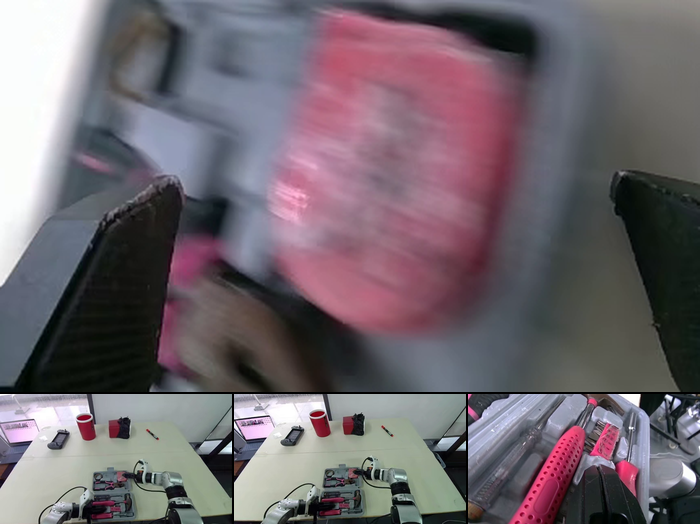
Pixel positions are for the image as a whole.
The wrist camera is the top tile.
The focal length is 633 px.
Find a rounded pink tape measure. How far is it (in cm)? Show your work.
Pixel: (390, 165)
Edge pixels: (351, 324), (433, 27)
Size in pixels = √((433 - 351)² + (324 - 27)²) = 308 px
Physical size ≈ 5.1 cm
Depth = focal length · physical size / size in pixels = 633 · 5.1 / 308 = 10.5 cm
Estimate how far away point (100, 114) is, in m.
0.226
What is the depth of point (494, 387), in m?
0.094
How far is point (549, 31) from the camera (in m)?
0.092
